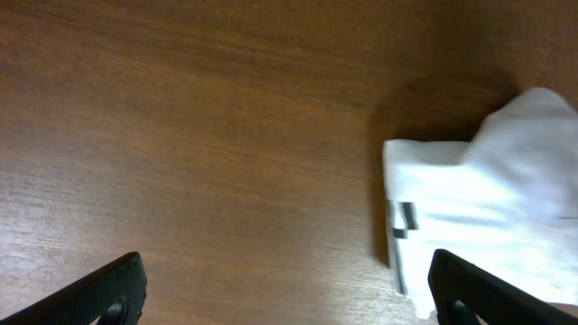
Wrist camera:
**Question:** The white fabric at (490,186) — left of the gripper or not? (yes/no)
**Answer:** No.

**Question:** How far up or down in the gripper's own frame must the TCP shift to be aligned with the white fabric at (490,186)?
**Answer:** Down by 4.2 centimetres.

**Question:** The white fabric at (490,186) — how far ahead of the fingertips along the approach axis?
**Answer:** 12.2 centimetres.

